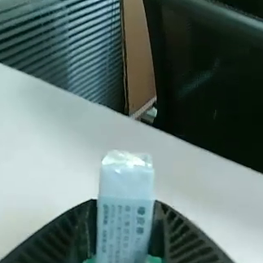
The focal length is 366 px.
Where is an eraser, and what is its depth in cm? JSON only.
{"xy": [122, 244], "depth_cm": 12.6}
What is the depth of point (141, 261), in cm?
12.9
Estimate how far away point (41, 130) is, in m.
0.502
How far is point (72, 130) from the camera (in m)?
0.506
